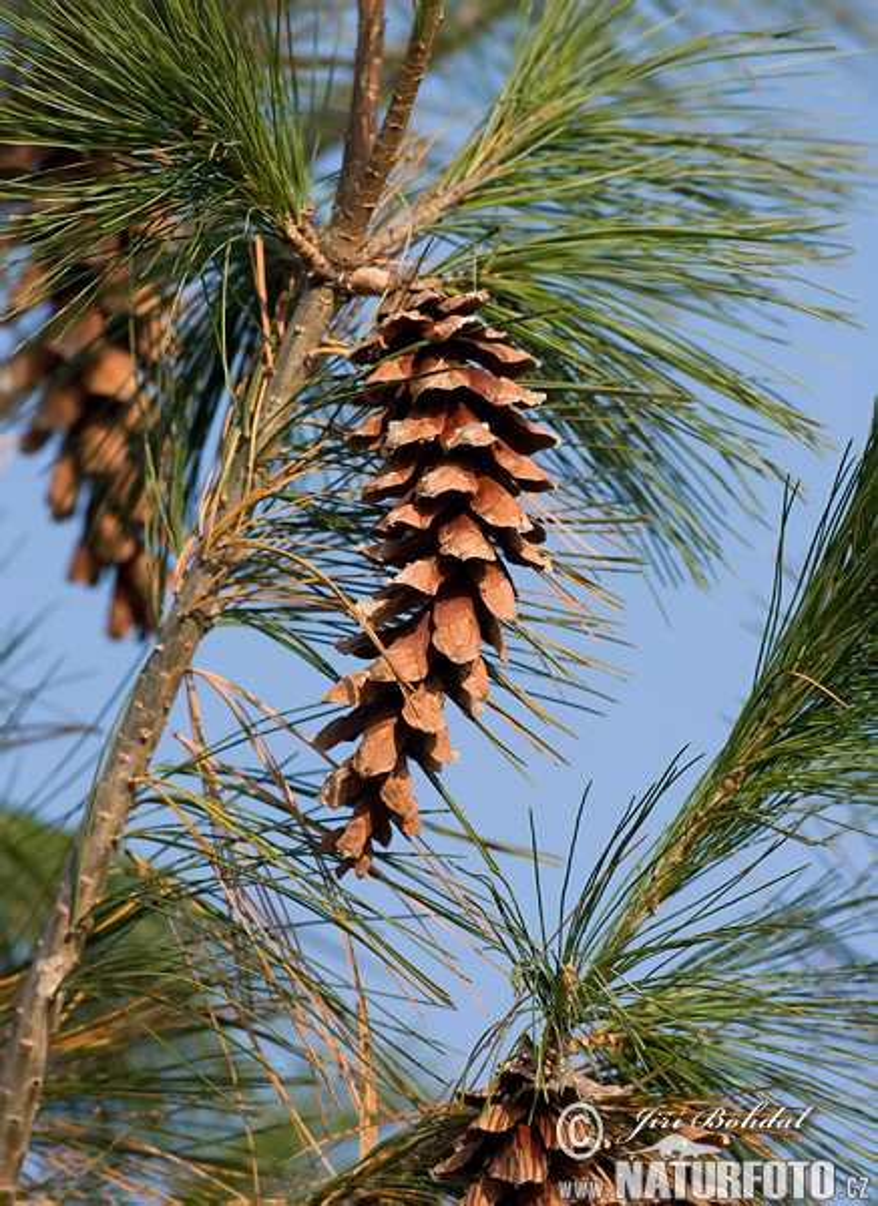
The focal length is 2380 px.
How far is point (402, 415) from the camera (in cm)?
64.7
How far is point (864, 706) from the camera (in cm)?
62.0
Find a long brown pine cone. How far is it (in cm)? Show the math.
Position in the image: (432, 549)
Edge pixels: (360, 875), (473, 296)
Size in the image = sqrt((473 - 360)**2 + (875 - 296)**2) = 590 px
Physical size ~ 15.5 cm
Distance = focal length * physical size / size in the image = 2380 * 15.5 / 590 = 62.5 cm
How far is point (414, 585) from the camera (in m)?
0.615
